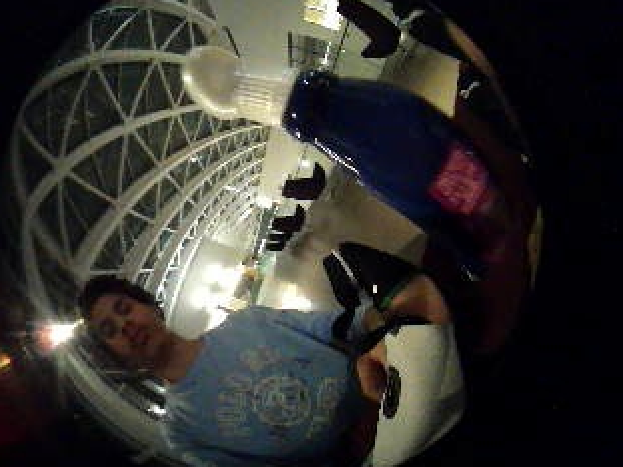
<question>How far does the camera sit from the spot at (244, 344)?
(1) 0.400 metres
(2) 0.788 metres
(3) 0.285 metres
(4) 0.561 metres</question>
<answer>3</answer>
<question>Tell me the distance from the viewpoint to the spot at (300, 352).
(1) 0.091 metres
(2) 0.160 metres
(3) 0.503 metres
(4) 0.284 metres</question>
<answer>4</answer>
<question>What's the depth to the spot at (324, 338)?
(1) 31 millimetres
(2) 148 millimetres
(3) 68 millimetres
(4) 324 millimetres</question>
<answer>4</answer>
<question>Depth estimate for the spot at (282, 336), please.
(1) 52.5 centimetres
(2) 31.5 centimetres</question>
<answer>2</answer>
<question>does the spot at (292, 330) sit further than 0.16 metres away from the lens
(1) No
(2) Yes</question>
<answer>2</answer>
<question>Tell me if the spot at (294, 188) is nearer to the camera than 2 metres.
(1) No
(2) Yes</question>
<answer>1</answer>
